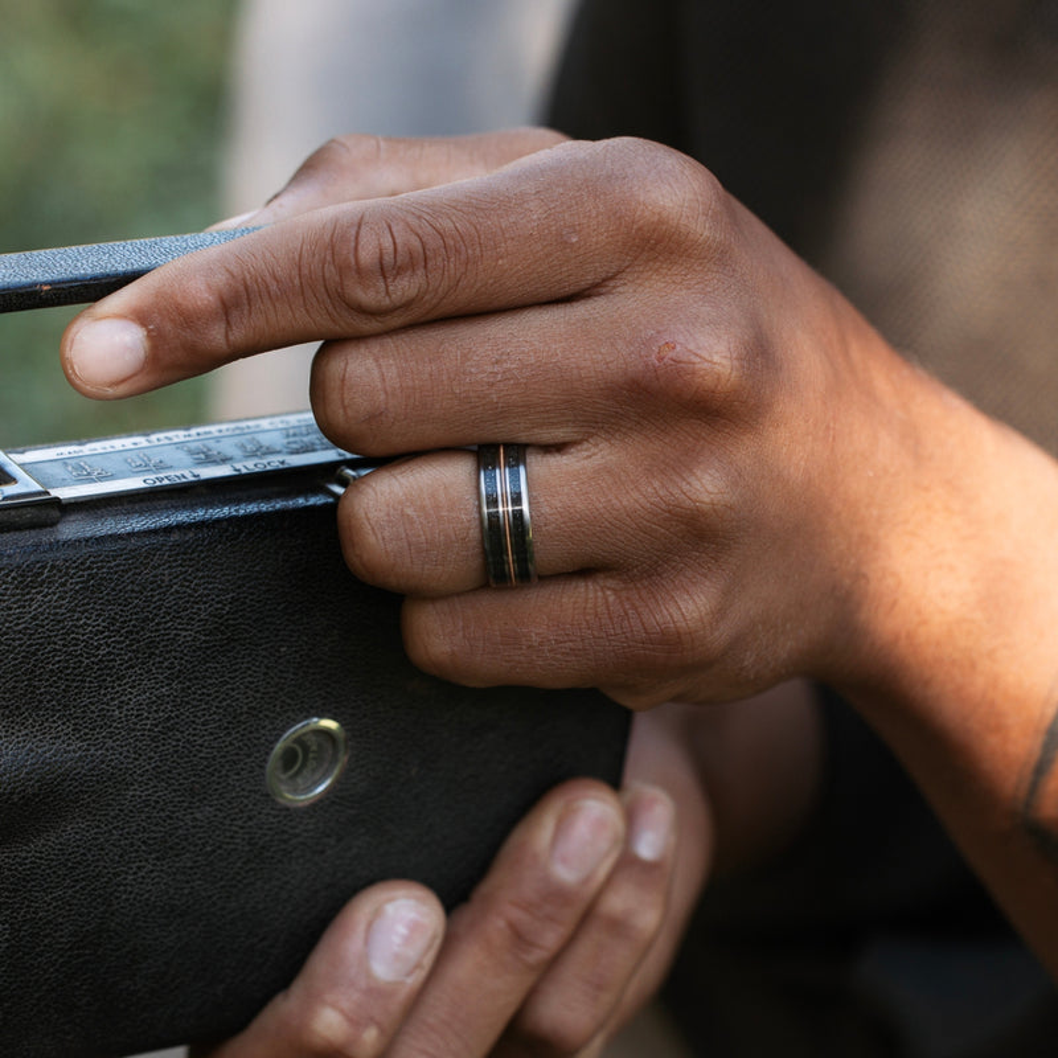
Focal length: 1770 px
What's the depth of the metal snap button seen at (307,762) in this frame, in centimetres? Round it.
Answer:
27 cm.
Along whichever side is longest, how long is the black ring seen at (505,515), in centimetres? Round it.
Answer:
2 cm.
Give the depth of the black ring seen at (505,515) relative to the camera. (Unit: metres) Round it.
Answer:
0.24 m.
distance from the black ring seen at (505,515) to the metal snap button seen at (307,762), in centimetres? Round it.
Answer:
6 cm.
